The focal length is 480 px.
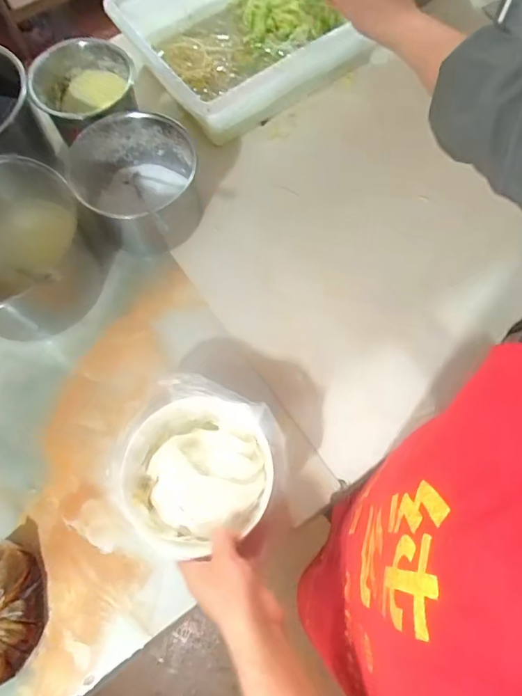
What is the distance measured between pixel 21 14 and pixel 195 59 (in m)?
1.519

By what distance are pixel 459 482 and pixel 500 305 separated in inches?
18.16

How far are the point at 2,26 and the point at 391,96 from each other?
173.2 cm

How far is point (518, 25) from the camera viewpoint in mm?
839

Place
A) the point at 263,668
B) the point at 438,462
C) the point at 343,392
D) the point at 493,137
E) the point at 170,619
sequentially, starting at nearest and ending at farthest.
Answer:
the point at 438,462 < the point at 263,668 < the point at 493,137 < the point at 170,619 < the point at 343,392

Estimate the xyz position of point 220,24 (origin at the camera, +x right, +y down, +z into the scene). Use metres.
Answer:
(-0.066, -0.530, 0.779)

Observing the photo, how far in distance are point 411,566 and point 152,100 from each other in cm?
78.2

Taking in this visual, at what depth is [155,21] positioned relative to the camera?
2.476 feet

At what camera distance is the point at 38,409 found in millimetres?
591

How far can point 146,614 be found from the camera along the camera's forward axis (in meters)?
0.515

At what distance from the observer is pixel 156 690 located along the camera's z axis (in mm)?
1189

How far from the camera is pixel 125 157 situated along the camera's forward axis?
2.203ft

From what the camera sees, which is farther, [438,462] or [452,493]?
[438,462]

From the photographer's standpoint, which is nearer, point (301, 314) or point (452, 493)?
point (452, 493)

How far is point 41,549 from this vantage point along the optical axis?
53.7 cm

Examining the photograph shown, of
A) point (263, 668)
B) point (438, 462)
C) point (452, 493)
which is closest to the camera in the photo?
point (452, 493)

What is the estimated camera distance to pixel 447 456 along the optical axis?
26.0 centimetres

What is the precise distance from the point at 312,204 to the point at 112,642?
0.609 meters

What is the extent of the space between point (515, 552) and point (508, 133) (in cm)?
34.8

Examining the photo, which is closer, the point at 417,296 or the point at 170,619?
the point at 170,619

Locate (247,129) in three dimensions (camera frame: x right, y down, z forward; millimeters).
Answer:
(-21, -342, 743)

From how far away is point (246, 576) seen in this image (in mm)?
410

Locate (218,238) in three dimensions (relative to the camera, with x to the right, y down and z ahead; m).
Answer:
(-0.060, -0.153, 0.665)
